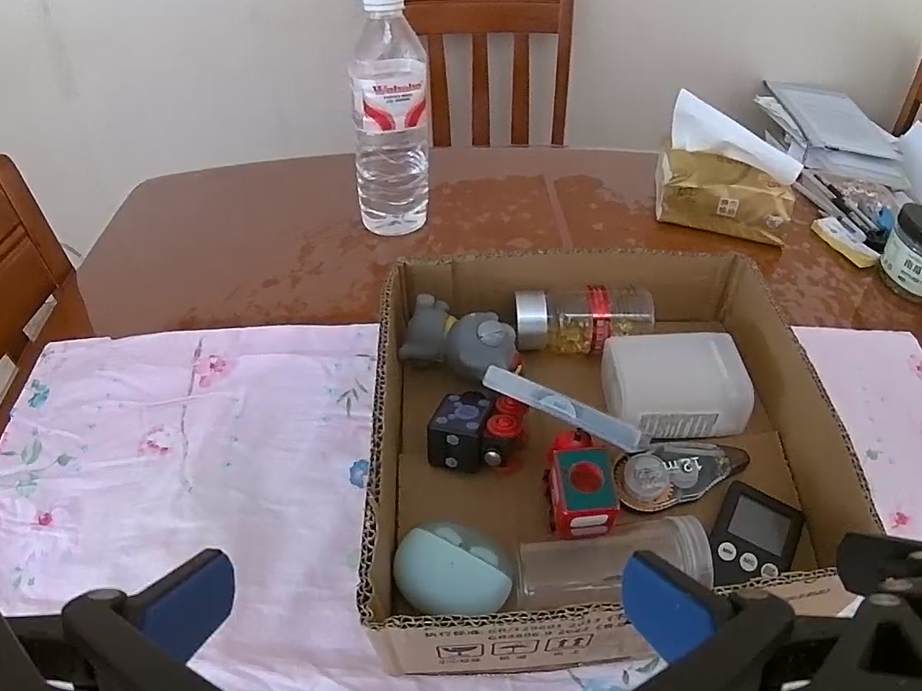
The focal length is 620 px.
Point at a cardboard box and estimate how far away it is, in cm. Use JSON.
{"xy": [803, 461], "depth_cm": 31.5}
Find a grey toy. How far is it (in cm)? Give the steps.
Position in the image: (474, 343)
Endpoints: (408, 324), (519, 357)
Size in the image = √((519 - 408)² + (357 - 324)²) = 116 px
Real size ≈ 7.1 cm
Depth = focal length · real size / size in the image = 620 · 7.1 / 116 = 37.9 cm
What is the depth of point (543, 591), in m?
0.256
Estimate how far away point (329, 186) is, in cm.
60.4
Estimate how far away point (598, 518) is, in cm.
28.0
